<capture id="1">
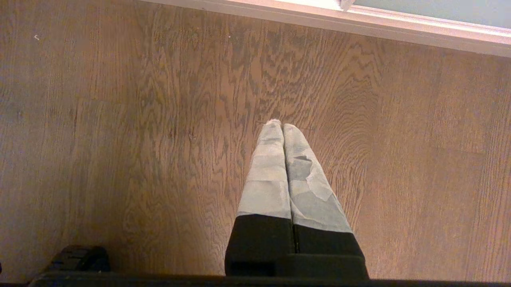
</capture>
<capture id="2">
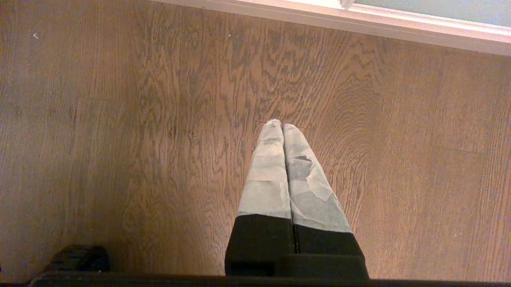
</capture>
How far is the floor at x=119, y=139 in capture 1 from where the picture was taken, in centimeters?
The camera is 55.6 centimeters from the floor at x=119, y=139 in capture 1.
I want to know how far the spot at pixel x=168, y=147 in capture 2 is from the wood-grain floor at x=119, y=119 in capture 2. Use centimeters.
About 12.2 centimeters apart.
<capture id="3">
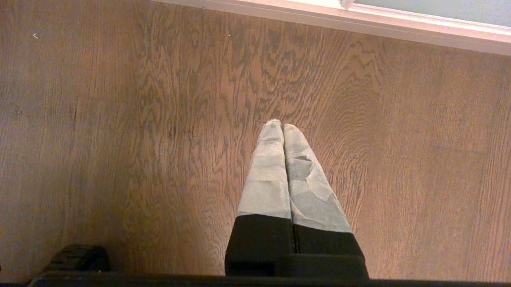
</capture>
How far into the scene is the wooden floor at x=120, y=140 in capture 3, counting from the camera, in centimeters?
Roughly 55.4 centimeters from the viewpoint.
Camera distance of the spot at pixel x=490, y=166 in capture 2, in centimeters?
That's 57.5 centimeters.
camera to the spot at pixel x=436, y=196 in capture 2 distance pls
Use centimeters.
Around 57.8 centimeters.
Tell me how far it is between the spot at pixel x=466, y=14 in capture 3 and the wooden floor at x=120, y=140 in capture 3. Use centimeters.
They're about 70.1 centimeters apart.
